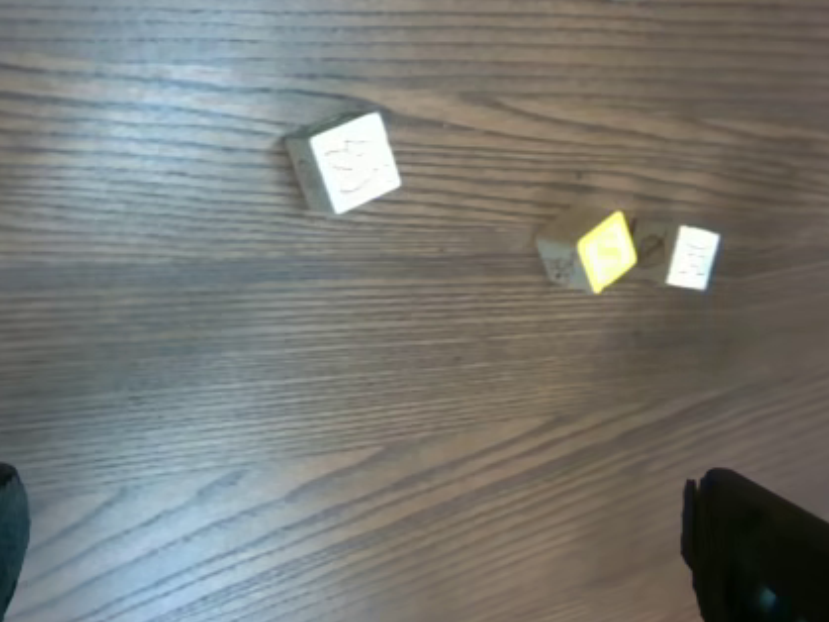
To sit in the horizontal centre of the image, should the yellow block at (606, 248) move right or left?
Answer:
Left
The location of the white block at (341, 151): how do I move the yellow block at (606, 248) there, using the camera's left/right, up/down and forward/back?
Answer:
12.3 centimeters to the left, 3.3 centimeters up, 6.4 centimeters back
